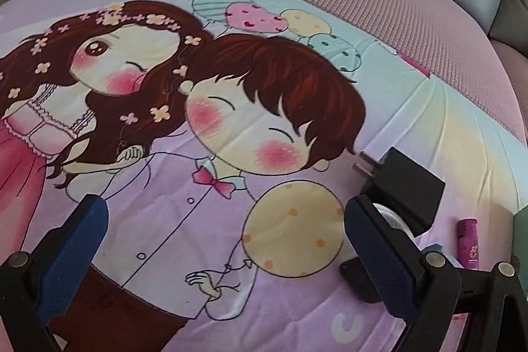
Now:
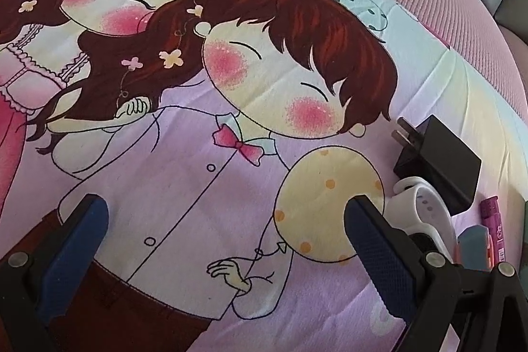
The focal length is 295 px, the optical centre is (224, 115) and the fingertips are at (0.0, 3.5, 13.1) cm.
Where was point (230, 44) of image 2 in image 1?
[209, 99]
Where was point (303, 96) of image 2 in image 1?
[270, 139]
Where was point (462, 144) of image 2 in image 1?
[424, 171]
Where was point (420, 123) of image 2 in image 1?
[383, 155]
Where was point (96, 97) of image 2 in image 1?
[101, 146]
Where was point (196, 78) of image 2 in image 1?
[181, 129]
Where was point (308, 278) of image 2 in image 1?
[270, 290]
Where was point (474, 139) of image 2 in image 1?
[448, 162]
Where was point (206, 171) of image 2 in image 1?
[187, 203]
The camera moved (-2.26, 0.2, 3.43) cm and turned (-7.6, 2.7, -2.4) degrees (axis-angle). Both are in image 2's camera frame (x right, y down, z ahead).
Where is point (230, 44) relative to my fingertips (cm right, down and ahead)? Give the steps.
Match in image 1: (209, 99)
Lens distortion: small
With the camera's turn undone = (209, 99) rotated by (7.6, -2.7, 2.4) degrees = (196, 58)
Disparity in x = 196 - 230 = -34 px
Pixels from centre = 196 - 224 = -28 px
Depth = (focal length × move right - pixels from centre × move ahead) / disparity = (295 × (-2.26) - (-28) × 3.43) / (-34) = (-666.7 - (-96.04)) / (-34) = -570.66 / (-34) = 16.8 cm
Right of the camera = (x - centre x) × depth / focal length = (230 - 224) × 16.8 / 295 = 0.3 cm
Down from the camera = (y - centre y) × depth / focal length = (44 - 115) × 16.8 / 295 = -4.0 cm
Offset = (right, down, depth) - fingertips = (0.3, -4.0, 16.8) - (0.0, 3.5, 13.1) = (0.3, -7.5, 3.7) cm
Between the fingers? no
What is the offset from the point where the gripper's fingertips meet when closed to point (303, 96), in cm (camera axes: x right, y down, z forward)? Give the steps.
Match in image 1: (270, 139)
Lens distortion: small
With the camera's turn undone = (270, 139) rotated by (7.6, -2.7, 2.4) degrees = (256, 101)
Disparity in x = 256 - 303 = -47 px
Pixels from centre = 256 - 224 = 32 px
Depth = (focal length × move right - pixels from centre × move ahead) / disparity = (295 × (-2.26) - 32 × 3.43) / (-47) = (-666.7 - 109.76) / (-47) = -776.46 / (-47) = 16.5 cm
Right of the camera ≈ 4.6 cm
Down from the camera ≈ -1.1 cm
Offset = (right, down, depth) - fingertips = (4.6, -1.1, 16.5) - (0.0, 3.5, 13.1) = (4.6, -4.6, 3.4) cm
Between the fingers? no
